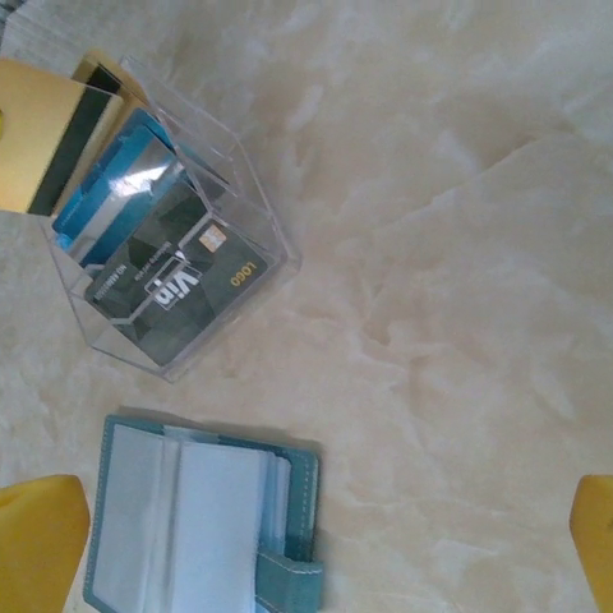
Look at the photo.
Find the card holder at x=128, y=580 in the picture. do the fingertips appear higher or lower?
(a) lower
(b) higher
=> (b) higher
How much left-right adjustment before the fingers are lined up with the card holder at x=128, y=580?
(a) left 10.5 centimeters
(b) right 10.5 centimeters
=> (a) left 10.5 centimeters
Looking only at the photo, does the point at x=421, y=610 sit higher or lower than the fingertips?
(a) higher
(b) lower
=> (b) lower
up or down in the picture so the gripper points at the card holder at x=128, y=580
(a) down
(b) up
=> (a) down
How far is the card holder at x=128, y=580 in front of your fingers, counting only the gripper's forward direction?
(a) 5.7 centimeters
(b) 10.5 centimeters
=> (b) 10.5 centimeters
